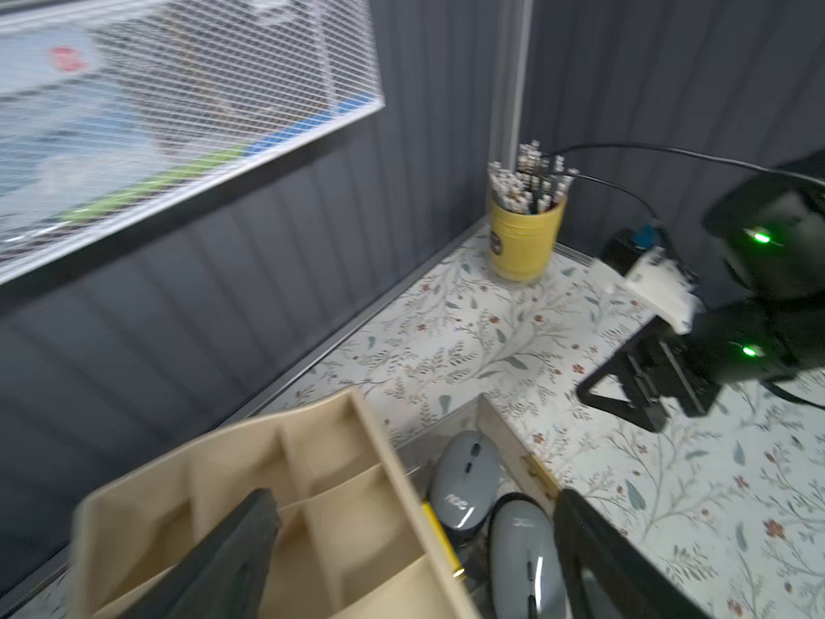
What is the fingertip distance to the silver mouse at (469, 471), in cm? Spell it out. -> twenty-six centimetres
